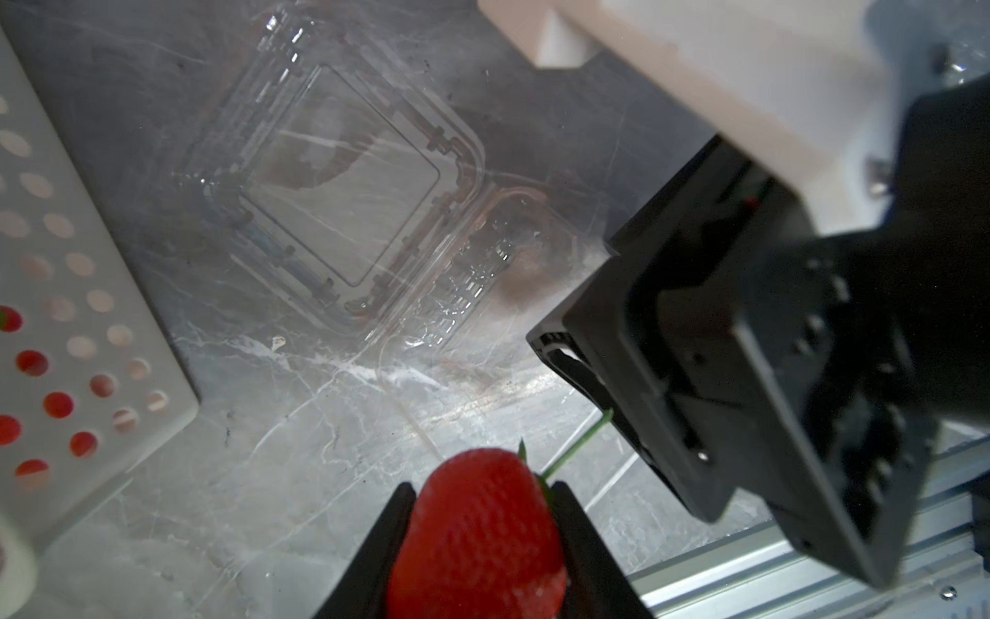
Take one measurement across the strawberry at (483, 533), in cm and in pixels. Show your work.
True size ~ 3.2 cm
Opposite edges: (407, 533), (558, 533)
Size in pixels = 558 - 407 = 151 px
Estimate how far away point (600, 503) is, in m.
0.197
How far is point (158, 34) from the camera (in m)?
0.142
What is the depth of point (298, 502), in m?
0.183
